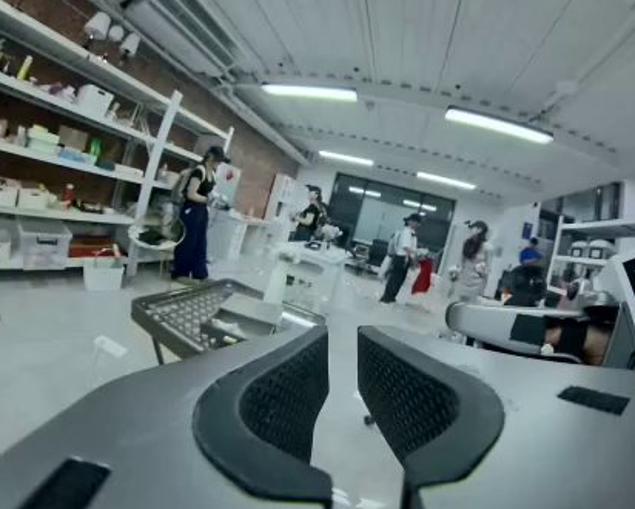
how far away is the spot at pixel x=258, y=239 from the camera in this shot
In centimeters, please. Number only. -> 479.1
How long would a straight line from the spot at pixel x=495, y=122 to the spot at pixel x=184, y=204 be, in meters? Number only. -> 3.390
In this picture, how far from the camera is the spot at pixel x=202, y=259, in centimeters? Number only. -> 264.5
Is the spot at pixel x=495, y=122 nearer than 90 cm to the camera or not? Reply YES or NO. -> NO.
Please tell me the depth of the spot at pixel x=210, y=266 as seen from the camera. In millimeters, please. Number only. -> 3384
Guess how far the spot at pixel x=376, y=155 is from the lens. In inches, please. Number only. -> 174.1
